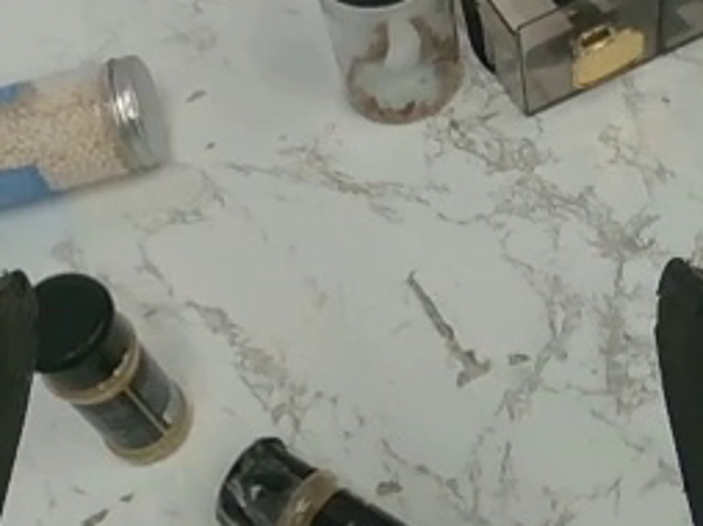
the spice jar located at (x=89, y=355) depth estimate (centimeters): 40
